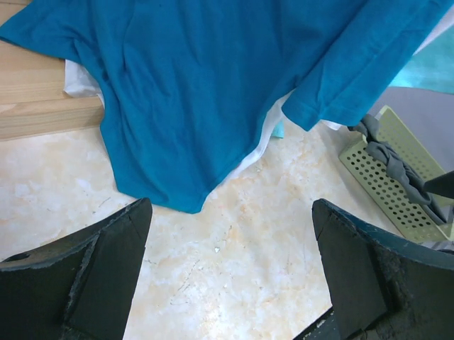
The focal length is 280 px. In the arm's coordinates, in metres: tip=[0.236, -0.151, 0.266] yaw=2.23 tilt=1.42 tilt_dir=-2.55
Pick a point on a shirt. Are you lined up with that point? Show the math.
Shirt: at (213, 85)
Spot straight below the gripper: (143, 277)
Offset right in the picture: about 0.029 m
Offset up in the picture: about 0.229 m
Picture right, in the arm's axes = (cos(yaw), sin(yaw)) = (cos(2.23), sin(2.23)) = (-0.612, 0.790)
Picture up, in the arm's axes = (-sin(yaw), cos(yaw)) = (-0.790, -0.612)
Move = offset right * picture right + offset up * picture up = 0.029 * (-0.612, 0.790) + 0.229 * (-0.790, -0.612) = (-0.199, -0.117) m
Target = tip + move = (0.236, -0.151) + (-0.199, -0.117) = (0.037, -0.268) m
Distance to move = sqrt((-0.199)^2 + (-0.117)^2) = 0.231 m
Lined up (within 0.02 m)? 0.231 >= 0.02, so no
